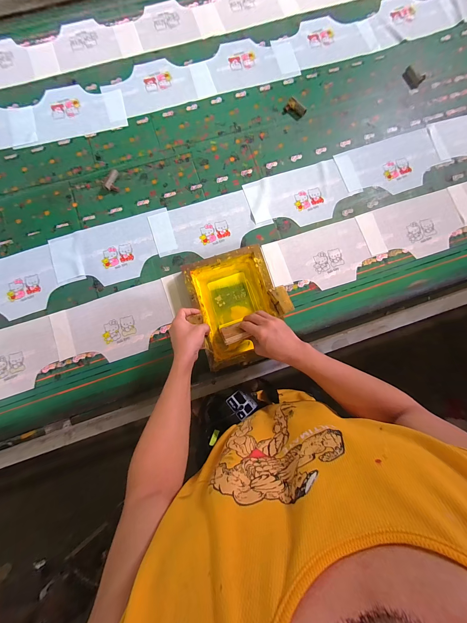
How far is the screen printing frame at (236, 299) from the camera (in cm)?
60.1
